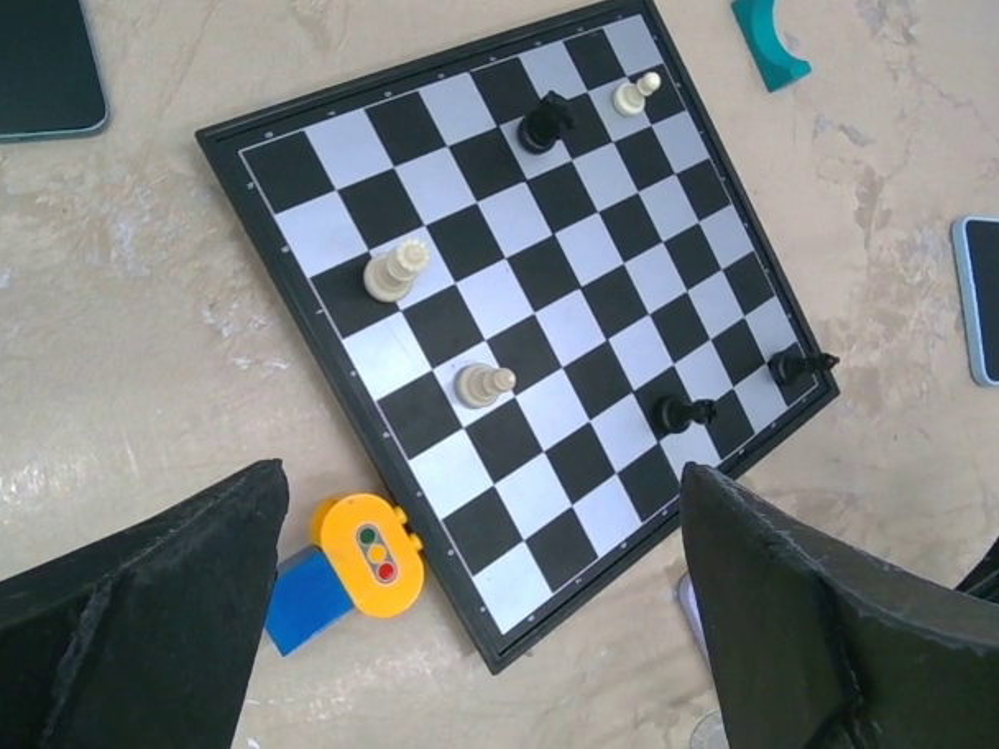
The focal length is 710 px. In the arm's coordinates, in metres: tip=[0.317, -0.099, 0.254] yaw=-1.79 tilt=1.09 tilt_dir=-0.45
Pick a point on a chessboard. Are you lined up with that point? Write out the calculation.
Chessboard: at (603, 284)
Spot straight below the gripper: (309, 488)
Error right in the picture ≈ 0.163 m
Error up in the picture ≈ 0.124 m
Picture right, in the arm's axes = (cos(yaw), sin(yaw)) = (cos(-1.79), sin(-1.79)) = (-0.217, -0.976)
Picture up, in the arm's axes = (-sin(yaw), cos(yaw)) = (0.976, -0.217)
Move = error right · picture right + error up · picture up = 0.163 · (-0.217, -0.976) + 0.124 · (0.976, -0.217) = (0.086, -0.186) m
Target = tip + move = (0.317, -0.099) + (0.086, -0.186) = (0.403, -0.285) m
Distance to move = √(0.086² + (-0.186)²) = 0.205 m
Lined up (within 0.02 m)? 0.205 ≥ 0.02, so no
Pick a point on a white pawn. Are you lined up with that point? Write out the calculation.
White pawn: at (628, 99)
Spot straight below the gripper: (309, 488)
Error right in the picture ≈ 0.177 m
Error up in the picture ≈ 0.246 m
Picture right, in the arm's axes = (cos(yaw), sin(yaw)) = (cos(-1.79), sin(-1.79)) = (-0.217, -0.976)
Picture up, in the arm's axes = (-sin(yaw), cos(yaw)) = (0.976, -0.217)
Move = error right · picture right + error up · picture up = 0.177 · (-0.217, -0.976) + 0.246 · (0.976, -0.217) = (0.202, -0.226) m
Target = tip + move = (0.317, -0.099) + (0.202, -0.226) = (0.519, -0.325) m
Distance to move = √(0.202² + (-0.226)²) = 0.303 m
Lined up (within 0.02 m)? 0.303 ≥ 0.02, so no
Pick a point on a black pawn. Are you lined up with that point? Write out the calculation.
Black pawn: at (551, 117)
Spot straight below the gripper: (309, 488)
Error right in the picture ≈ 0.110 m
Error up in the picture ≈ 0.206 m
Picture right, in the arm's axes = (cos(yaw), sin(yaw)) = (cos(-1.79), sin(-1.79)) = (-0.217, -0.976)
Picture up, in the arm's axes = (-sin(yaw), cos(yaw)) = (0.976, -0.217)
Move = error right · picture right + error up · picture up = 0.110 · (-0.217, -0.976) + 0.206 · (0.976, -0.217) = (0.177, -0.152) m
Target = tip + move = (0.317, -0.099) + (0.177, -0.152) = (0.494, -0.251) m
Distance to move = √(0.177² + (-0.152)²) = 0.233 m
Lined up (within 0.02 m)? 0.233 ≥ 0.02, so no
